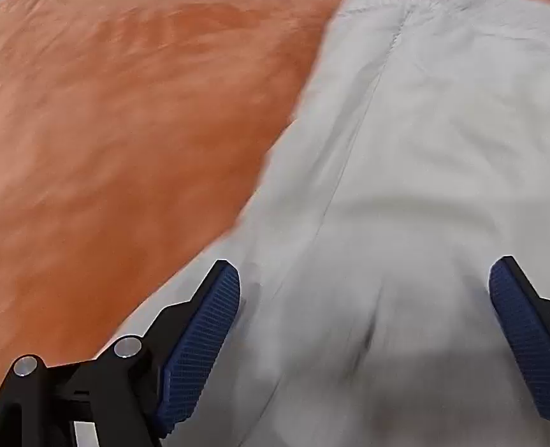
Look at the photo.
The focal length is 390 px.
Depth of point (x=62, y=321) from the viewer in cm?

13.1 centimeters.

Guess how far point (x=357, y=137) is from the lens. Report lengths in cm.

15.0 centimeters.

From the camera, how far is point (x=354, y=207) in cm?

13.7 centimeters.

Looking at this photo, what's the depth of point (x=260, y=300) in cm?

12.6 centimeters.

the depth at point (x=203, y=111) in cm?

17.8 centimeters.

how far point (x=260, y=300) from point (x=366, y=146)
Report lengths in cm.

7.2 centimeters.

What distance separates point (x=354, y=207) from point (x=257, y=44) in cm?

11.9 centimeters.

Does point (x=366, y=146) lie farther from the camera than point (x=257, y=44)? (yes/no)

No.

